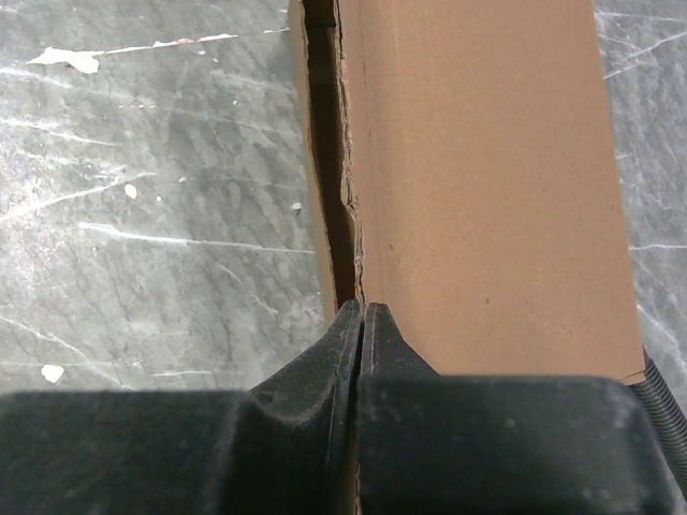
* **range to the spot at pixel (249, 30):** 30 cm
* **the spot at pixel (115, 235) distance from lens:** 28 cm
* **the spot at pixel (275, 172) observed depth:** 30 cm
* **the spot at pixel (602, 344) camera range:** 23 cm
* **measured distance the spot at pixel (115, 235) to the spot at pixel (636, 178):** 38 cm
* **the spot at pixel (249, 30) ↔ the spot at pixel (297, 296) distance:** 17 cm
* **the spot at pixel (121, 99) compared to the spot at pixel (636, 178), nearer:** the spot at pixel (121, 99)
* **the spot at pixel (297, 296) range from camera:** 29 cm
